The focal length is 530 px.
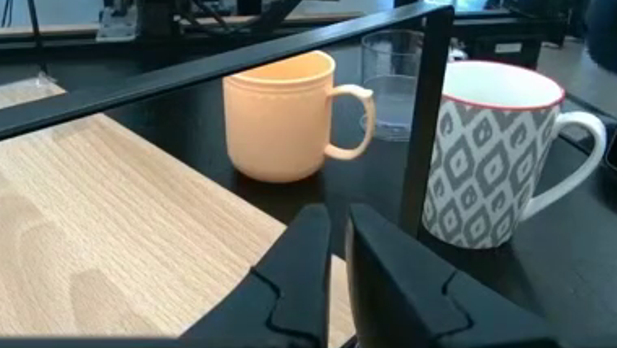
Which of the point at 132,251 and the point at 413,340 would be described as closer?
the point at 413,340

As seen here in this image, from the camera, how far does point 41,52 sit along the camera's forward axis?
0.670m

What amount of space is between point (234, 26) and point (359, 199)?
469 mm

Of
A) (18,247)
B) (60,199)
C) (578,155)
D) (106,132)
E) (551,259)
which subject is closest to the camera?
(18,247)

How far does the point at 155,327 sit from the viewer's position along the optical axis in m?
0.224

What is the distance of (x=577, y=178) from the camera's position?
33.9 centimetres

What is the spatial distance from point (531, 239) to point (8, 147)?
365 millimetres

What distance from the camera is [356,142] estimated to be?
1.567 ft

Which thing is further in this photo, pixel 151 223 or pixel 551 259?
pixel 551 259

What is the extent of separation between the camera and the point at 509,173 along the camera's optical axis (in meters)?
0.314

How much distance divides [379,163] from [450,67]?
12.5cm

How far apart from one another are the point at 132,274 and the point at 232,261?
1.91 inches

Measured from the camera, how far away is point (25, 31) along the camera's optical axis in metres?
0.721

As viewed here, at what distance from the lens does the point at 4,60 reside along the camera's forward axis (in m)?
0.658

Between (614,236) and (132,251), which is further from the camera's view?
(614,236)

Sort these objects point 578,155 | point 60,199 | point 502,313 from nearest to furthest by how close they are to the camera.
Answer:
point 502,313, point 60,199, point 578,155

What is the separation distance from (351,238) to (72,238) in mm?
221

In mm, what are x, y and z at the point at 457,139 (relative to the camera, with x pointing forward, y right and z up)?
(311, 87, 21)

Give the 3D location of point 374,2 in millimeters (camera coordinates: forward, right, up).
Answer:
(1005, 127, 333)

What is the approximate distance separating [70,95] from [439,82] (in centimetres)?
13.8

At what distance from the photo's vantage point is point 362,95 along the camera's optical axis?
375 millimetres

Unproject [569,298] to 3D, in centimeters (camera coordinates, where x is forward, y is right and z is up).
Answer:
(31.4, 15.1, -7.2)

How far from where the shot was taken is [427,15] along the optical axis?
0.587 feet
